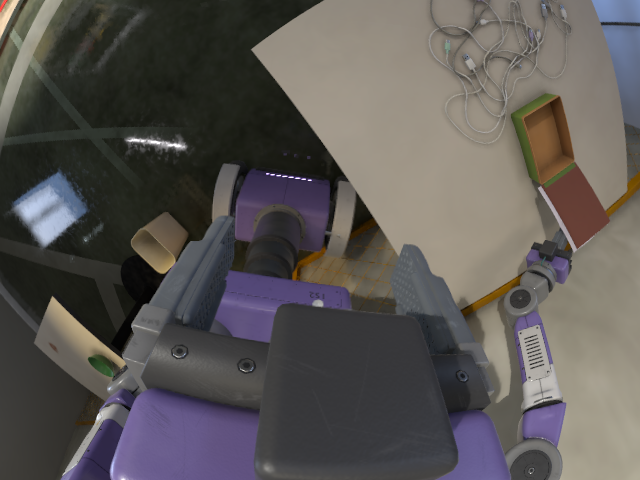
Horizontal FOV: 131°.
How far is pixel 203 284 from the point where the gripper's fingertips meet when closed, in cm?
7.4

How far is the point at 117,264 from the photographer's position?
1583 millimetres

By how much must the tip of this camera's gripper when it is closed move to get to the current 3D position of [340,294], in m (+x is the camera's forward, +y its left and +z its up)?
(0.387, -0.042, -0.101)

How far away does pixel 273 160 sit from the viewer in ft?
4.147

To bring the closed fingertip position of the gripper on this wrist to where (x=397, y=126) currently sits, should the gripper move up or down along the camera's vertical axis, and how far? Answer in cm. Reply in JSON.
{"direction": "up", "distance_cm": 21.3}

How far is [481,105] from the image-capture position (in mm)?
436

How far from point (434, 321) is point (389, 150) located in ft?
1.456

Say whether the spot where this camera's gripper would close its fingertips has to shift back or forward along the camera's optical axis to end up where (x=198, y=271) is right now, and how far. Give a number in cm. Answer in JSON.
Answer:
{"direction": "back", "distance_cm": 5.5}

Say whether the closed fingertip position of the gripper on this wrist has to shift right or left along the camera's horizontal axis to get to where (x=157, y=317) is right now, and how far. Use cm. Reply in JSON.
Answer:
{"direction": "left", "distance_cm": 5.1}

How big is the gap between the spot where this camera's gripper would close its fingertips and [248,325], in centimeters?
40.2

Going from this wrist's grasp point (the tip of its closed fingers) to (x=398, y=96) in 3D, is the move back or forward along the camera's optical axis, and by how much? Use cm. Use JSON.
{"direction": "forward", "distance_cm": 28.1}

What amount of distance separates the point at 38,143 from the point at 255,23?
1624mm

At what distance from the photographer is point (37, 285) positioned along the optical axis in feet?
5.737

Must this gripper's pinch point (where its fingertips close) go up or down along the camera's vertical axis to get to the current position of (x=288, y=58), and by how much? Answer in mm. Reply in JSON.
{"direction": "up", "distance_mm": 315}

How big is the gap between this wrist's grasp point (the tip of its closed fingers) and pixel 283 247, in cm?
66.4

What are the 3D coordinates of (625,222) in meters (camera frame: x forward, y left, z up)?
(0.489, -0.942, 0.054)

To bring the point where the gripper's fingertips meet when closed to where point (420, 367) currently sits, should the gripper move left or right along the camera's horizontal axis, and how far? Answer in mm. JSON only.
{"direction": "right", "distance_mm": 20}

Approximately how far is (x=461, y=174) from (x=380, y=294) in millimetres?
617

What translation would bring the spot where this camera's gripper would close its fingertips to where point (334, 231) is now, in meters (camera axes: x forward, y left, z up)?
(0.894, -0.056, 0.038)

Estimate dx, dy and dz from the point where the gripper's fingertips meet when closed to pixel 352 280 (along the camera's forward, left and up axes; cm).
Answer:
(103.5, -14.1, -16.8)
